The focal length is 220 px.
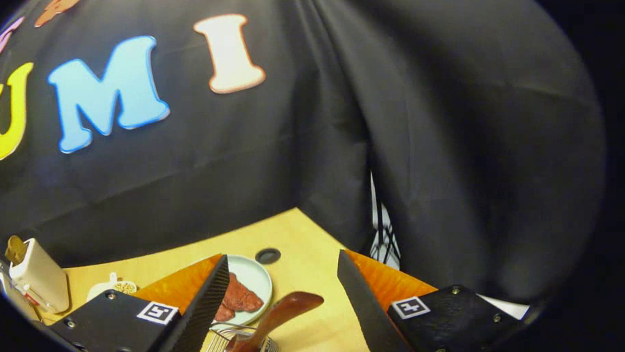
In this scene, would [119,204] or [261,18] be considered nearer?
[119,204]

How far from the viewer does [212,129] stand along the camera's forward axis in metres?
0.56

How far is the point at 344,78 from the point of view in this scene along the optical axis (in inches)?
26.17

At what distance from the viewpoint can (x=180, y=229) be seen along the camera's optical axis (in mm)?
551

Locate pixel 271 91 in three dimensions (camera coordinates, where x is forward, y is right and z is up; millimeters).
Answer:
(634, -121, 299)

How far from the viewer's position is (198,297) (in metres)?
0.08

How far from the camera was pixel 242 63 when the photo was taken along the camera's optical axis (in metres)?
0.57

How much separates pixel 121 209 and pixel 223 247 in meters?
0.33

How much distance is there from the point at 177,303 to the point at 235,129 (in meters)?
0.59

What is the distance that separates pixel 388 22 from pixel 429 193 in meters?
0.57

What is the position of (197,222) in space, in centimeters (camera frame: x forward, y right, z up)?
(58.0, -33.2, -16.0)

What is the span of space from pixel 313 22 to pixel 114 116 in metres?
0.76

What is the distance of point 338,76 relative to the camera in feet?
2.19

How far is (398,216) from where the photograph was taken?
630mm

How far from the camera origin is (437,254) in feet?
1.82

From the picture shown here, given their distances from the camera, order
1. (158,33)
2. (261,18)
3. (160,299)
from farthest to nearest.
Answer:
(261,18), (158,33), (160,299)

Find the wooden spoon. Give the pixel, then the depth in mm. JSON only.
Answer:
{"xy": [265, 331], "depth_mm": 148}

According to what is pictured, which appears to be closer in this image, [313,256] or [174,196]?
[313,256]
